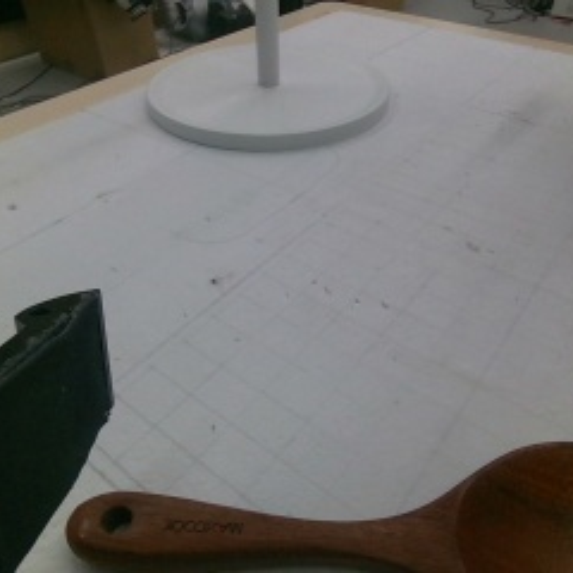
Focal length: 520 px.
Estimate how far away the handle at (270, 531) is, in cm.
16.6
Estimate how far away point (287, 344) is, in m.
0.238
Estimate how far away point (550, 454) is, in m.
0.186
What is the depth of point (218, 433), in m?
0.204
